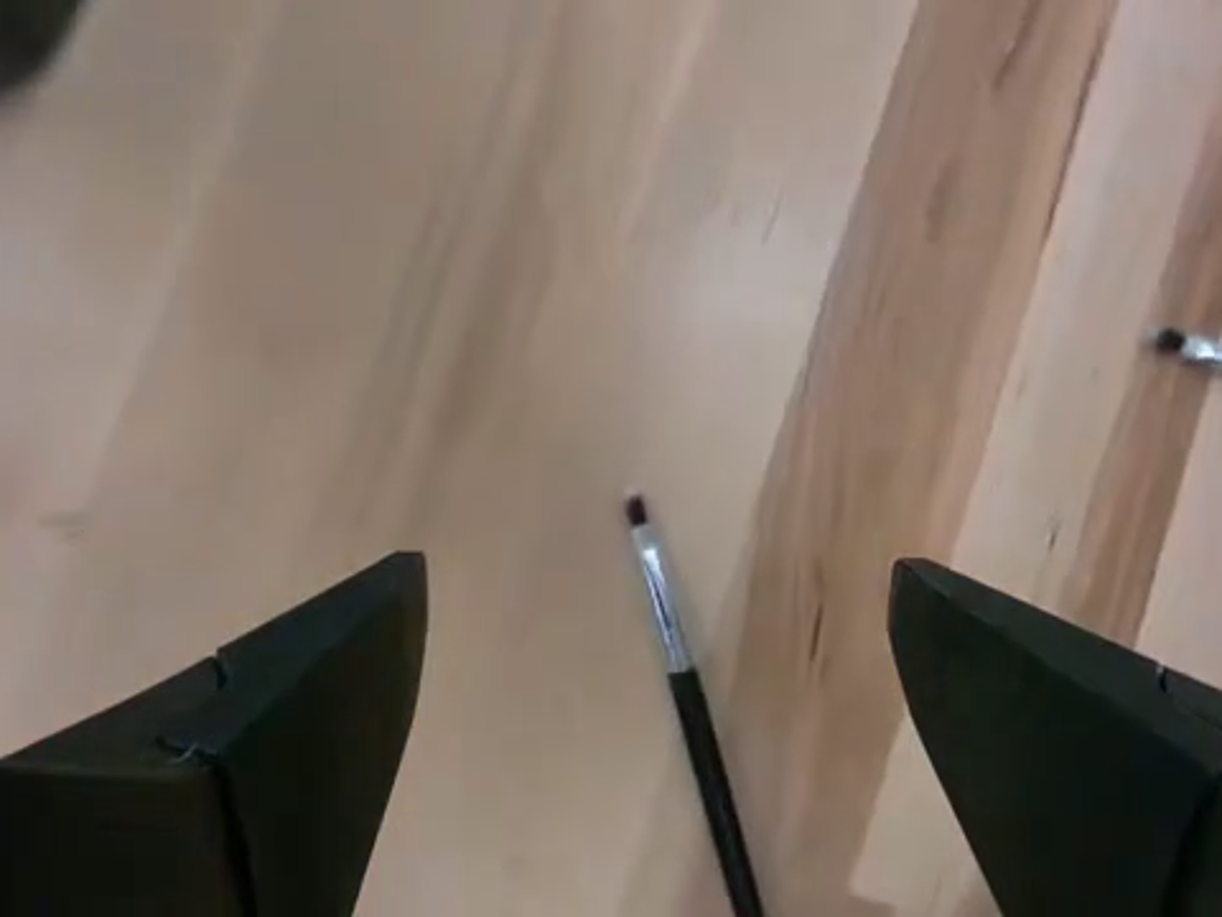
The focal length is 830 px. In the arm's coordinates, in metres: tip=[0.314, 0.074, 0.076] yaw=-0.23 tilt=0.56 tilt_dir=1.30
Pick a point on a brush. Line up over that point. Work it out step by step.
Brush: at (683, 701)
Spot straight below the gripper: (629, 622)
Error right in the picture ≈ 0.011 m
Error up in the picture ≈ -0.017 m
Picture right, in the arm's axes = (cos(yaw), sin(yaw)) = (cos(-0.23), sin(-0.23)) = (0.974, -0.228)
Picture up, in the arm's axes = (-sin(yaw), cos(yaw)) = (0.228, 0.974)
Move = error right × picture right + error up × picture up = 0.011 × (0.974, -0.228) + (-0.017) × (0.228, 0.974) = (0.007, -0.019) m
Goal = tip + move = (0.314, 0.074) + (0.007, -0.019) = (0.321, 0.055) m
Distance to move = √(0.007² + (-0.019)²) = 0.02025 m
Lined up already (within 0.02 m)? 0.02025 ≥ 0.02, so no
